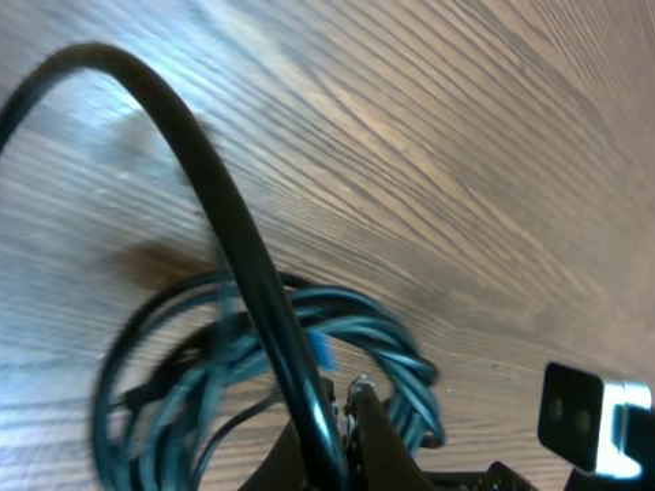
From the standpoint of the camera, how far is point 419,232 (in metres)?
0.285

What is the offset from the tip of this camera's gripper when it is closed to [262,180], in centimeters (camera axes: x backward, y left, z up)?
(-12.3, 3.5, 6.5)

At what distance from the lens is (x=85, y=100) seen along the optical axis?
0.560ft

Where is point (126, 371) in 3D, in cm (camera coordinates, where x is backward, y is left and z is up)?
(-20.7, 9.2, -5.8)

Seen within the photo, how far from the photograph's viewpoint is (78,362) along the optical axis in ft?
0.641

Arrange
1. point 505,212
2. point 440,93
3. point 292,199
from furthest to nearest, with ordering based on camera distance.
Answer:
point 505,212
point 440,93
point 292,199

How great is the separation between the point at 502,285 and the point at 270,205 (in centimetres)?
21.9

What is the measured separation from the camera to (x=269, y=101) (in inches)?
8.22

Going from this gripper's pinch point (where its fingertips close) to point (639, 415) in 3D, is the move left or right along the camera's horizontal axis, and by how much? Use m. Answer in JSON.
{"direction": "right", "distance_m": 0.121}

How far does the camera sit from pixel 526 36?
0.289 metres

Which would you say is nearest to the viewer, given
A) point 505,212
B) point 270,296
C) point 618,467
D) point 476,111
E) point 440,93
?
point 270,296

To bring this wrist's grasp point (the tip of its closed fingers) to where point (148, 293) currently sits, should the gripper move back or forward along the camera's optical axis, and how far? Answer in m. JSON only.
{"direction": "forward", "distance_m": 0.108}

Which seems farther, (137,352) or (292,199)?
(292,199)

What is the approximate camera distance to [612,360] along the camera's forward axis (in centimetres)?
52.1

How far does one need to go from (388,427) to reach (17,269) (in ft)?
0.544

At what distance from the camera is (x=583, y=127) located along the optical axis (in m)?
0.353

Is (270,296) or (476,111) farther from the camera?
(476,111)

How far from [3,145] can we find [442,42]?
0.219m

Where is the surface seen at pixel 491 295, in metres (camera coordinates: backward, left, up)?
(-0.346, -0.131, -0.039)

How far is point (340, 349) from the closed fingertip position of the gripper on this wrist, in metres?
0.181

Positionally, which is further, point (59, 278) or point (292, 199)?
point (292, 199)

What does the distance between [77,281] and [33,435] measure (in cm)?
7.1

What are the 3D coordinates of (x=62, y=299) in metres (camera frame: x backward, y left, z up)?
(-0.185, 0.108, -0.022)

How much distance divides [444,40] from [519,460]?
422 mm

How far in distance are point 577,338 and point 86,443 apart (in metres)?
0.448

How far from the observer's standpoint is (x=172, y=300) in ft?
0.689

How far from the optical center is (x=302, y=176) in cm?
22.9
